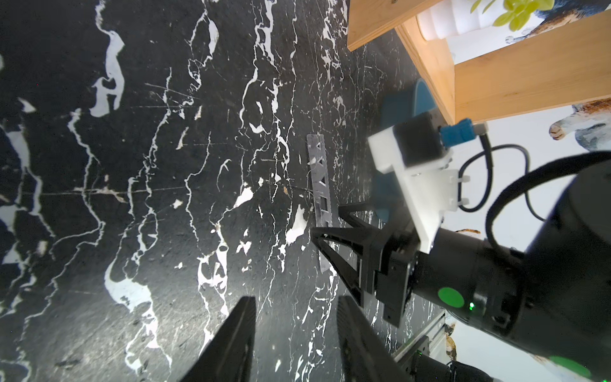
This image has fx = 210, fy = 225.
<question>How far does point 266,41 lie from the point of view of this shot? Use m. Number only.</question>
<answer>0.214</answer>
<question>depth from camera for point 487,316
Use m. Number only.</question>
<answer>0.155</answer>
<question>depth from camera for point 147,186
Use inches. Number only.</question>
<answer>5.6</answer>
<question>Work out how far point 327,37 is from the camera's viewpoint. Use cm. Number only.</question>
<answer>28.6</answer>
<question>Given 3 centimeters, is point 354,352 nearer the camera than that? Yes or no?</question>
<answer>no</answer>
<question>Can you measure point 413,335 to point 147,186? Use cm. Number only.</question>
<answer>59.6</answer>
